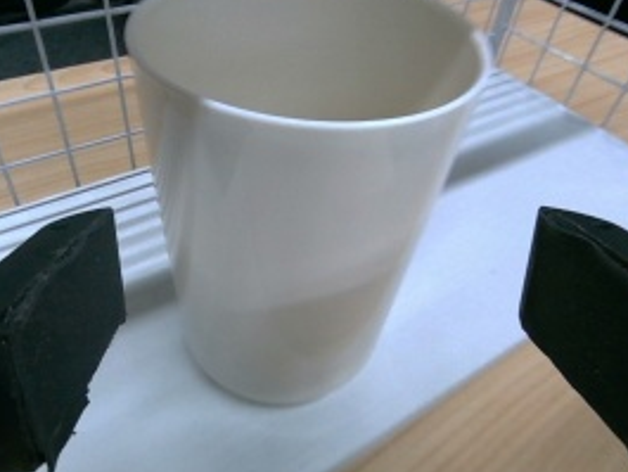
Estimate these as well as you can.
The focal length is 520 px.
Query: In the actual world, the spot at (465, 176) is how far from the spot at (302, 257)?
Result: 6.6 inches.
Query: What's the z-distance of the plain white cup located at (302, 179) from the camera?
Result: 3.5 inches.
